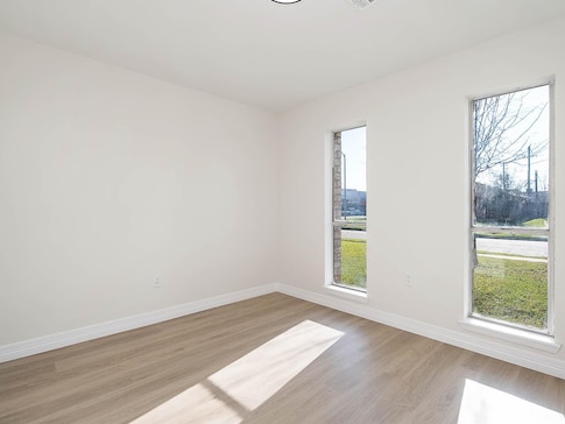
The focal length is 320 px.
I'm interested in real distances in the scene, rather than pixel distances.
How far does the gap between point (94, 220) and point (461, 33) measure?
3.75 metres

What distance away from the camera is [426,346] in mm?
2886

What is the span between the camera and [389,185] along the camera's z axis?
135 inches

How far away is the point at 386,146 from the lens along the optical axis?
346 cm

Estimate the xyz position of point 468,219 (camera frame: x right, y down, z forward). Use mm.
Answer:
(1761, 73, 2915)

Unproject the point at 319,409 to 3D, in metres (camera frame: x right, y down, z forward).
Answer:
(0.24, 1.27, 2.02)

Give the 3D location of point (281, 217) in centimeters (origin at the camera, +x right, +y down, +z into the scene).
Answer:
(-1, 8, 485)

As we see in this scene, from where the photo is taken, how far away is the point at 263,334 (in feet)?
10.5

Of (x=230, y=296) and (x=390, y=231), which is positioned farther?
(x=230, y=296)

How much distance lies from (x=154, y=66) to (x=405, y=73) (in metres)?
2.61

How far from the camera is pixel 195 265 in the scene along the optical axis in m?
3.96

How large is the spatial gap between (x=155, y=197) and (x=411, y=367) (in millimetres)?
3041

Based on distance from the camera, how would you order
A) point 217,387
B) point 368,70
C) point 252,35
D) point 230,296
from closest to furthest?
point 217,387
point 252,35
point 368,70
point 230,296

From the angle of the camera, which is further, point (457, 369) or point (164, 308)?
point (164, 308)

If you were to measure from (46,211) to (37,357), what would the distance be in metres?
1.25

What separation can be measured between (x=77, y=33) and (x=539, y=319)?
4.53 meters

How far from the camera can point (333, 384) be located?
229 centimetres

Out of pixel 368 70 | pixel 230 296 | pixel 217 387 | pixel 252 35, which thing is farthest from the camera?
pixel 230 296

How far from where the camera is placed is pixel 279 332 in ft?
10.6

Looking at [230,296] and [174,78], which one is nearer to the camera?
[174,78]

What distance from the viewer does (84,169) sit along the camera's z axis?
3.14 metres

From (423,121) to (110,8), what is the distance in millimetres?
2860

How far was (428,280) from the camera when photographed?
3.12 metres
